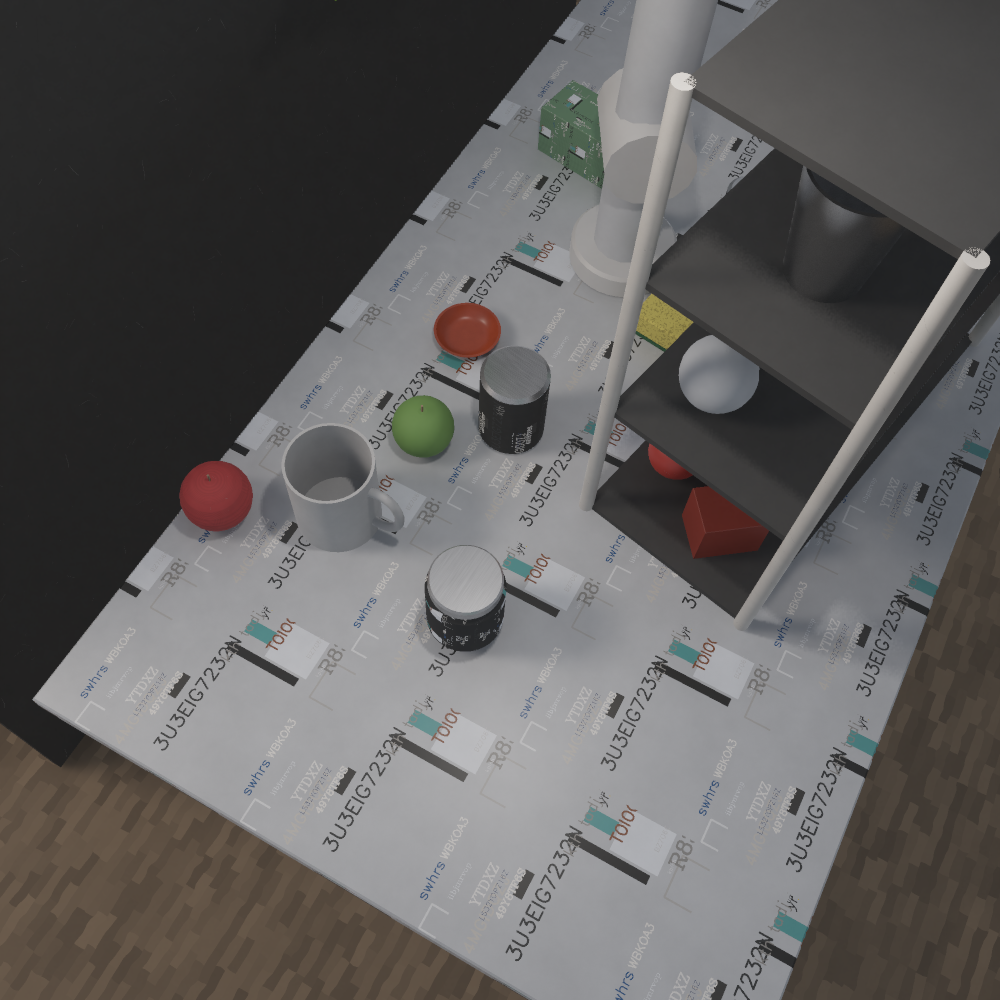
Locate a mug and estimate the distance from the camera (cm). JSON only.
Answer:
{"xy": [335, 476], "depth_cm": 116.8}

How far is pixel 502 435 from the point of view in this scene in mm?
1159

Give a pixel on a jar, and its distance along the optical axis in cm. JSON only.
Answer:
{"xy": [465, 598], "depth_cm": 100.7}

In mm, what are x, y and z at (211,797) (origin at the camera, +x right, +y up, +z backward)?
(-272, -280, -1010)

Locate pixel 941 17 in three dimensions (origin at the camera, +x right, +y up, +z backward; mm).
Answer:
(289, 316, -703)

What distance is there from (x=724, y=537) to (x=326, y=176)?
98.5cm

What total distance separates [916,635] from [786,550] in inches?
10.54

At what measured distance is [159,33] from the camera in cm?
122.1

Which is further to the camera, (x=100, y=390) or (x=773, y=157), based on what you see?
(x=100, y=390)

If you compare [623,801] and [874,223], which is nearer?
[874,223]

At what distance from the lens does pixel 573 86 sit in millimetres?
1369

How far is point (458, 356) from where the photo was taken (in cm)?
123.8

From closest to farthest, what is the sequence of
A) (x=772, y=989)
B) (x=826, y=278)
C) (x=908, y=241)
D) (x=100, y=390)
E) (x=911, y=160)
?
1. (x=911, y=160)
2. (x=826, y=278)
3. (x=908, y=241)
4. (x=772, y=989)
5. (x=100, y=390)

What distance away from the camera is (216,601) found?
1102 millimetres

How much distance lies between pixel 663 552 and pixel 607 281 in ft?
1.149

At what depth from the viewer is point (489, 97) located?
7.214ft

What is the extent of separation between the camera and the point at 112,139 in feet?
4.035

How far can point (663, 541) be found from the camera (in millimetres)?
1144

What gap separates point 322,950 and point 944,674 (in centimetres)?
119.0
